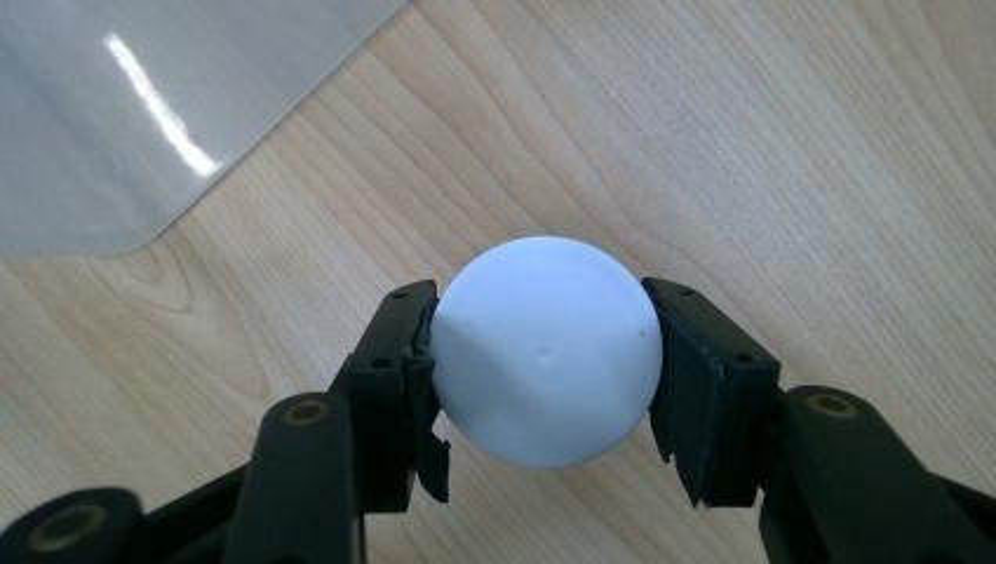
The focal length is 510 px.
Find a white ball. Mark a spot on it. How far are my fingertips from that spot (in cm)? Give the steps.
Where the fingertips would meet: at (537, 311), depth ≈ 11.2 cm
White ball: at (548, 348), depth ≈ 8.6 cm
Forward = object depth − fingertip depth = 8.6 − 11.2 = -2.6 cm
Right of the fingertips ≈ 0.0 cm
Down from the fingertips ≈ 0.5 cm
Straight-line distance = √(forward² + right² + down²) = √((-2.6)² + 0.0² + 0.5²) = 2.6 cm
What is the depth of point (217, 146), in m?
0.16
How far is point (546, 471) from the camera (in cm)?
15.9
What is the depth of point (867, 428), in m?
0.06
